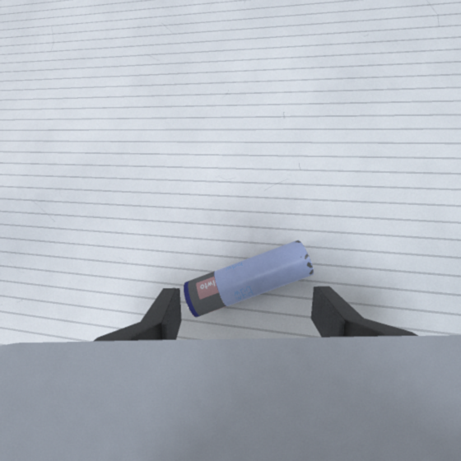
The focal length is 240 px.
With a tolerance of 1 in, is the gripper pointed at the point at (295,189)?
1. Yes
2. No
2
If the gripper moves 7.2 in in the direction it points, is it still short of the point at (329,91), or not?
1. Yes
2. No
2
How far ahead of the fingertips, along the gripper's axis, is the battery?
0.7 in
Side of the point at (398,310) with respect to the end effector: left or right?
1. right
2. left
1
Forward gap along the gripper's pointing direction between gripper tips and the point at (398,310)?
0.6 in
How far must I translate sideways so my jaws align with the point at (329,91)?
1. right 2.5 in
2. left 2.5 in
1
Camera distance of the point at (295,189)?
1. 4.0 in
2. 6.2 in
2
